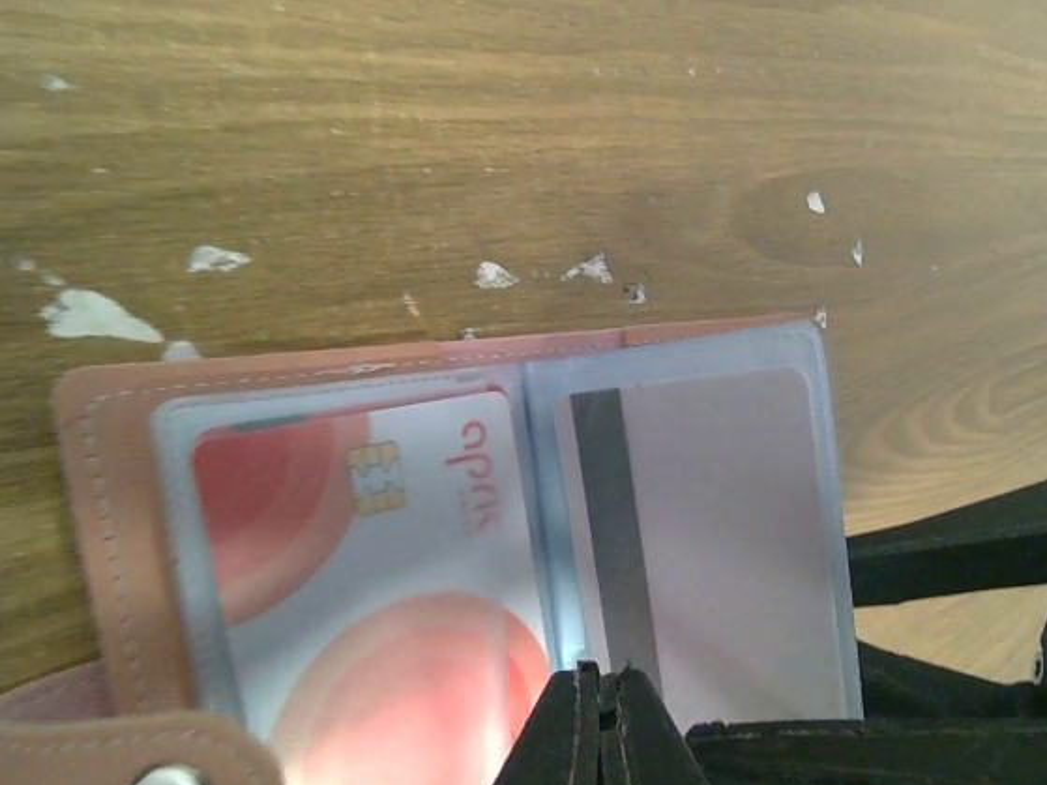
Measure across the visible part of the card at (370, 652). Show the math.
Real size ≈ 5.9 cm
Edge pixels: (199, 678), (544, 627)
Size in the image = √((544 - 199)² + (678 - 627)²) = 349 px
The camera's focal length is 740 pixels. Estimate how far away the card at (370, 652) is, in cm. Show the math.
Distance from the camera = focal length × real size / size in the image = 740 × 5.9 / 349 = 12.5 cm
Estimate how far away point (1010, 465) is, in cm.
27.1
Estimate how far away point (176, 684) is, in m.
0.108
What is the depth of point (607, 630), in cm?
13.5
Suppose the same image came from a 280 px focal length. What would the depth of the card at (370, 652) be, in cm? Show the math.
Distance from the camera = focal length × real size / size in the image = 280 × 5.9 / 349 = 4.7 cm
